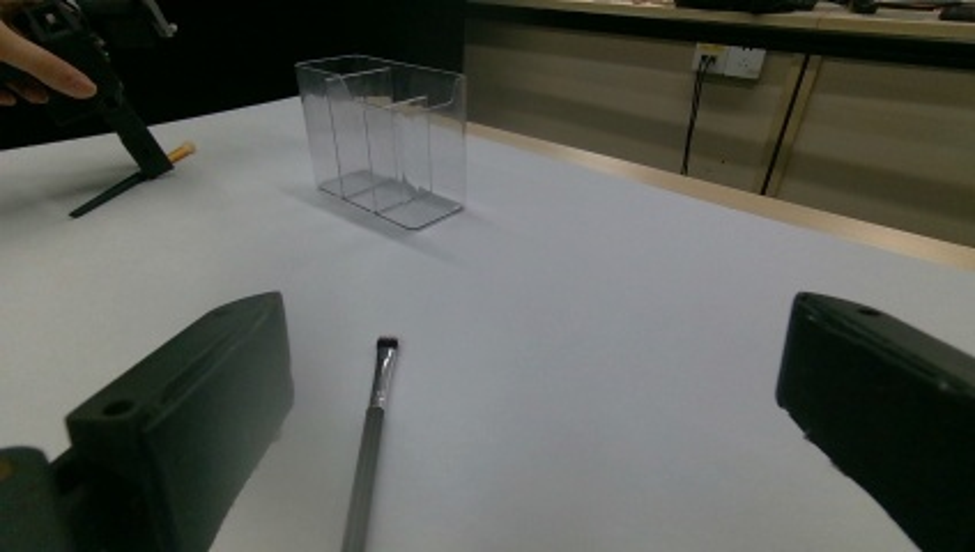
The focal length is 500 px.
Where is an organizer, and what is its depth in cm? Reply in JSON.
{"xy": [417, 120], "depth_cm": 32.8}
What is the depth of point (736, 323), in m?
0.278
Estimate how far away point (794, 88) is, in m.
1.270
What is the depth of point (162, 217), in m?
0.379
